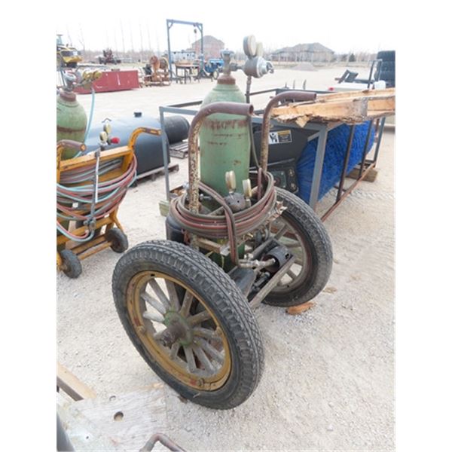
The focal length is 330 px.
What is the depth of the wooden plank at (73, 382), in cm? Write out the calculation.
Edge pixels: (57, 364), (95, 396)
Physical size ≈ 24.2 cm
Size in pixels = √((95 - 57)² + (396 - 364)²) = 50 px
Depth = focal length × physical size / size in pixels = 330 × 24.2 / 50 = 159.7 cm
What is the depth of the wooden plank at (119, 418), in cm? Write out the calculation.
Edge pixels: (62, 424), (166, 409)
Physical size ≈ 34.5 cm
Size in pixels = √((166 - 62)² + (424 - 409)²) = 105 px
Depth = focal length × physical size / size in pixels = 330 × 34.5 / 105 = 108.4 cm
